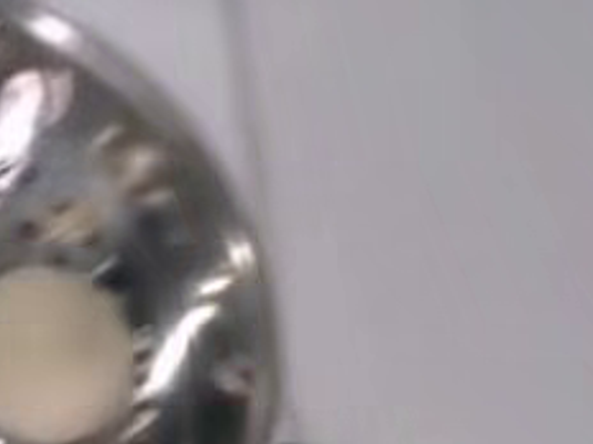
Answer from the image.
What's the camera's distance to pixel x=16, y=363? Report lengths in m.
0.320
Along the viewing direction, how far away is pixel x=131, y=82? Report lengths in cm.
37.4
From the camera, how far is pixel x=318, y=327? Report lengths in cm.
62.1
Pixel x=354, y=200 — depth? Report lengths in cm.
61.7
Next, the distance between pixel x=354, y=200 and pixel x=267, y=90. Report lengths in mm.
181
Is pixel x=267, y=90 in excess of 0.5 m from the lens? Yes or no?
Yes.
